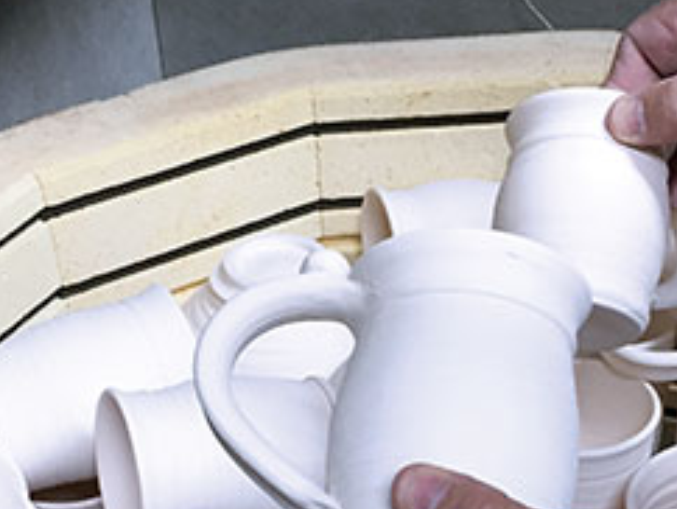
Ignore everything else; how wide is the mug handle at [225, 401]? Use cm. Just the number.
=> 5.9
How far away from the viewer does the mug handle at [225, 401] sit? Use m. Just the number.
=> 0.727
